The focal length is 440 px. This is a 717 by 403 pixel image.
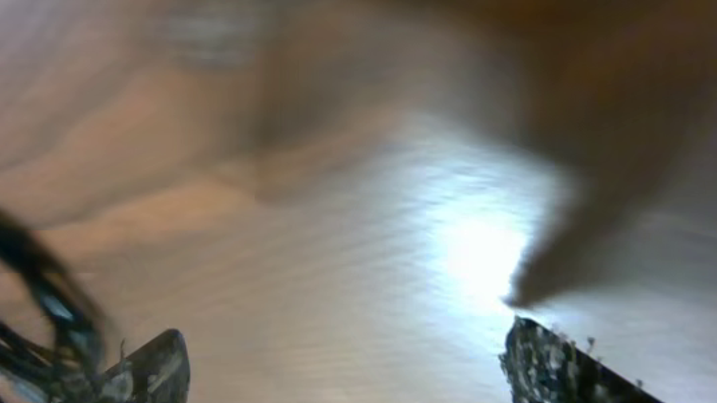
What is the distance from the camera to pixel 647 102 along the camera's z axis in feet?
0.248

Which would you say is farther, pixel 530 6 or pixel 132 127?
pixel 132 127

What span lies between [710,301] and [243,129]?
0.107 metres

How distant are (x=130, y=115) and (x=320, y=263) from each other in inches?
2.56

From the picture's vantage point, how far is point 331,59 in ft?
0.293

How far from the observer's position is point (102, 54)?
10.7 centimetres

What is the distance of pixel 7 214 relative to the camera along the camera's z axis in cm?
16.0

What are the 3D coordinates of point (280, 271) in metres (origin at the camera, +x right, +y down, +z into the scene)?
(-0.023, 0.020, 0.126)

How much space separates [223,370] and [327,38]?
0.440ft

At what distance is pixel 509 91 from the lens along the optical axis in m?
0.082

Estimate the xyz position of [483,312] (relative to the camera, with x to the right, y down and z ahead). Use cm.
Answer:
(3.1, 2.8, 10.9)

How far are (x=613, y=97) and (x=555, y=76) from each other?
10 millimetres

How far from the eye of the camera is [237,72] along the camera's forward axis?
0.321 ft

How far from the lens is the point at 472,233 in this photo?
0.099 metres

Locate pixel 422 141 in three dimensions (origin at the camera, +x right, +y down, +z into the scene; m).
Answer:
(0.013, -0.013, 0.092)

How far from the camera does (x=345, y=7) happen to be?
0.273 ft

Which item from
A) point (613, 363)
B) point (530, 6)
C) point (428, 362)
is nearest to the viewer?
point (530, 6)

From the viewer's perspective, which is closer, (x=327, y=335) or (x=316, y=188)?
(x=316, y=188)

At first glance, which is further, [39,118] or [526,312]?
[39,118]

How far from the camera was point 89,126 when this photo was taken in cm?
12.2

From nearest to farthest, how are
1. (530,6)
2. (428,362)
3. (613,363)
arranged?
(530,6)
(613,363)
(428,362)

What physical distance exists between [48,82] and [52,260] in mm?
83

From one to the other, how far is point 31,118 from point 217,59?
0.247 feet
